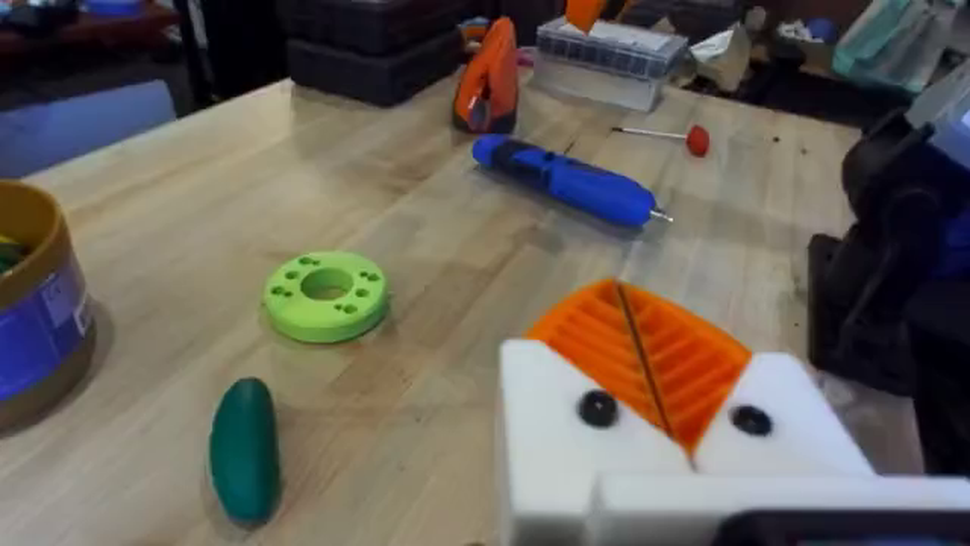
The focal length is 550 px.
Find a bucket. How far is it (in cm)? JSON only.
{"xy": [46, 313], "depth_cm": 29.9}
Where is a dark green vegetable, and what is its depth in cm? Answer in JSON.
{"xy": [244, 448], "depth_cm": 28.5}
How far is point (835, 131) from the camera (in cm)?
81.1
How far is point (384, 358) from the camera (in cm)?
38.3
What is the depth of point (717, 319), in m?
0.446
